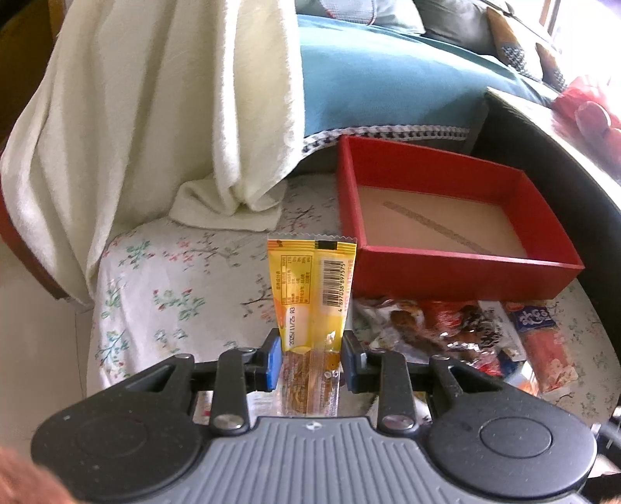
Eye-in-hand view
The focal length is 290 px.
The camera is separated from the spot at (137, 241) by 10.8 in.
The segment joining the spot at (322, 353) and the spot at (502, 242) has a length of 12.6 in.
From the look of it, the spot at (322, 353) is 5.4 in from the camera.
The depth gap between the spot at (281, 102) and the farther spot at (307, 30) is 7.8 in.
